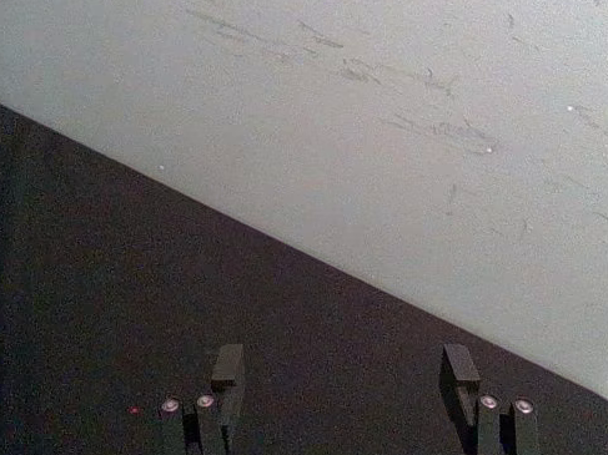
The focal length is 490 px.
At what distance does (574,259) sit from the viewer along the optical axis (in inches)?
15.35

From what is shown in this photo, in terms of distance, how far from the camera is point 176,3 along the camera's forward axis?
406 mm

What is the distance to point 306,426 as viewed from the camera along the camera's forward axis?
0.978ft

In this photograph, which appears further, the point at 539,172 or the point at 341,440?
the point at 539,172

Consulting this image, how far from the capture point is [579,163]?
359 millimetres

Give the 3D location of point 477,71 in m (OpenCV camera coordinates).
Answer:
(0.129, -0.116, 0.356)

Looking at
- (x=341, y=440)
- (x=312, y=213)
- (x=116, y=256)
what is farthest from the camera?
(x=312, y=213)

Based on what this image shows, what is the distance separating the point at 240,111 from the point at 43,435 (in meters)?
0.282

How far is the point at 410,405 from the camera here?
33.6cm

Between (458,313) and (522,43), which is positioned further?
(458,313)

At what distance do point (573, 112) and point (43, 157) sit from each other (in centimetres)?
43.6

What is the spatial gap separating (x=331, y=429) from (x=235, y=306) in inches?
4.34

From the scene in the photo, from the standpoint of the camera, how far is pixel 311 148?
422mm

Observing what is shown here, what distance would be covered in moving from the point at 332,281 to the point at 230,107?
0.576ft

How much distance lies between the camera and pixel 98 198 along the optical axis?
413mm

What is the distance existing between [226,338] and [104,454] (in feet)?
0.341

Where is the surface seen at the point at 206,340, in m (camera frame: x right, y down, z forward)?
(-0.063, 0.074, 0.326)

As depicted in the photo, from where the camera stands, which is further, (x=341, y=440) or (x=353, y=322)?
(x=353, y=322)

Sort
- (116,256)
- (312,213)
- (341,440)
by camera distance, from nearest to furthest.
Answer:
(341,440) < (116,256) < (312,213)

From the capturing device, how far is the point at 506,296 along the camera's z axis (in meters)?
0.421

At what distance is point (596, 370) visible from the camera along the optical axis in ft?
1.390

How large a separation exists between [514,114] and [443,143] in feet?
0.186

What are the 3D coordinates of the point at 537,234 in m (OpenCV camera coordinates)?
(0.189, 0.006, 0.391)
